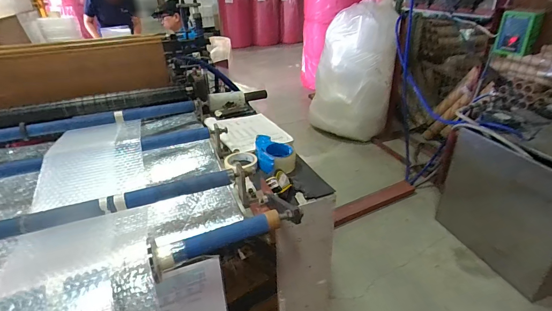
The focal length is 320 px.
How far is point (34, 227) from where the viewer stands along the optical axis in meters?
0.618

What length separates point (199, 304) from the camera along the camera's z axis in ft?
2.429

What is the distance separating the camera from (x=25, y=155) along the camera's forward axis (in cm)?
105.2

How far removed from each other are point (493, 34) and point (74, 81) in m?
2.011

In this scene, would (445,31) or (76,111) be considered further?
(445,31)

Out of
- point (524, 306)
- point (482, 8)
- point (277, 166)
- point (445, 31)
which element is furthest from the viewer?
point (445, 31)

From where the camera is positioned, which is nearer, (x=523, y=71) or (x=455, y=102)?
(x=523, y=71)

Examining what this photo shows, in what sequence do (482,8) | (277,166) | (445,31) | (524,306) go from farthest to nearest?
(445,31) → (482,8) → (524,306) → (277,166)

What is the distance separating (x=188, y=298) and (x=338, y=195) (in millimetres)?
2228

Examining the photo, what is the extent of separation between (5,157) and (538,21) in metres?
2.034

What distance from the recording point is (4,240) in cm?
69.6

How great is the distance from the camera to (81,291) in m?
0.482

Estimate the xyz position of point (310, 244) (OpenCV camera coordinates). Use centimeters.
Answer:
(9.0, 23.2, 83.7)

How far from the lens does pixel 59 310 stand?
465 millimetres

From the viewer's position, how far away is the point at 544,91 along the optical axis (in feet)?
5.847

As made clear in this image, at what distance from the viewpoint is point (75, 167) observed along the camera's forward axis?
78.3 centimetres

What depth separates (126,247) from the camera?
1.770ft

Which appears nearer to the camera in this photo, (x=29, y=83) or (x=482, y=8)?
(x=29, y=83)

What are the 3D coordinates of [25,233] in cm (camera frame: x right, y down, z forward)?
(-48.2, 15.0, 61.7)

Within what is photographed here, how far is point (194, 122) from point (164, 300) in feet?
2.146

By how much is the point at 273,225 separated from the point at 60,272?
35.0 cm

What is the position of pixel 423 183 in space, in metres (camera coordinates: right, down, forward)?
(0.949, 0.181, 2.056)

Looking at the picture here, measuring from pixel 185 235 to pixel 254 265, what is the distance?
19.1cm
